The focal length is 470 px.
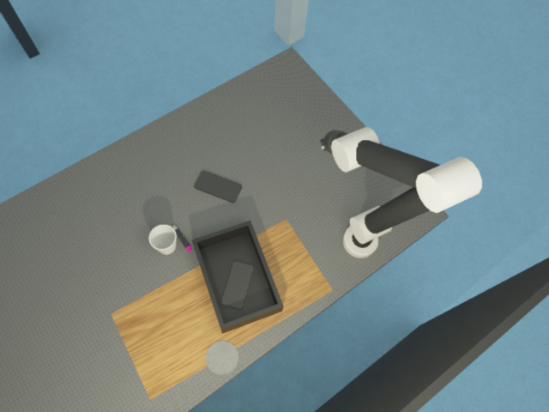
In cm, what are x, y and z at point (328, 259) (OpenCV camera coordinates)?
(18.2, 17.9, 156.3)

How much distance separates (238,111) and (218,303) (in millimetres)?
740

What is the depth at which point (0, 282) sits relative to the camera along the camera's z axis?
1.482 meters

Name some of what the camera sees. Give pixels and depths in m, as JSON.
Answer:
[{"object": "phone", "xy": [218, 186], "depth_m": 1.645}, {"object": "cup", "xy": [163, 239], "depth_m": 1.562}, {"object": "coaster", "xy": [221, 358], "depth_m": 1.415}]

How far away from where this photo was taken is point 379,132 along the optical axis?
2876mm

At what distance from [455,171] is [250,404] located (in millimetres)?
1696

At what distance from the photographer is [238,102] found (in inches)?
71.06

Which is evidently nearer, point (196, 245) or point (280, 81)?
point (196, 245)

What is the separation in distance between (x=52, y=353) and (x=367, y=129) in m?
1.127

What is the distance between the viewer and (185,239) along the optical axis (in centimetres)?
155.3

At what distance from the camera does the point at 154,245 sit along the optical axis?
151.0 centimetres

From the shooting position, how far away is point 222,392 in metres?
2.233

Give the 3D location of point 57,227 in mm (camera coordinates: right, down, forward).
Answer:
(-729, 73, 1565)

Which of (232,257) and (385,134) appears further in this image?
(385,134)

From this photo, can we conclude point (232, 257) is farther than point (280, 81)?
No

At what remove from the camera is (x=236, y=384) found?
2.251 meters

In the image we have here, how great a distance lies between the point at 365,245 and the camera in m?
1.521

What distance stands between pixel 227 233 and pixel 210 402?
1.100 m
